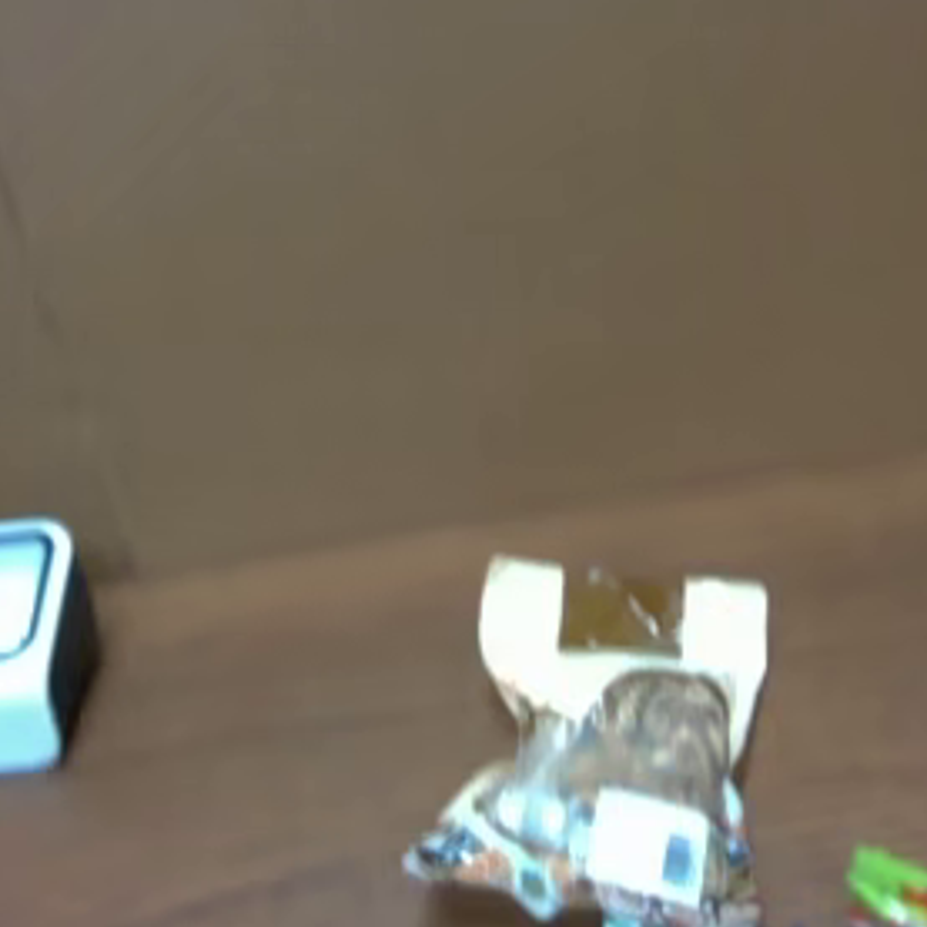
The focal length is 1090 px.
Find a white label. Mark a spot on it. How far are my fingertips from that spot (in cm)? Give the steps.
Where the fingertips would meet: at (449, 805), depth ≈ 9.5 cm
White label: at (644, 861), depth ≈ 47.1 cm
Ahead = object depth − fingertip depth = 47.1 − 9.5 = 37.6 cm
Right of the fingertips ≈ 8.4 cm
Down from the fingertips ≈ 16.3 cm
Total distance = √(ahead² + right² + down²) = √(37.6² + 8.4² + 16.3²) = 41.8 cm
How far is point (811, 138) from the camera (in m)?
0.655
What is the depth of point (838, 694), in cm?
57.7
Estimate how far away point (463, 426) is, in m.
0.727
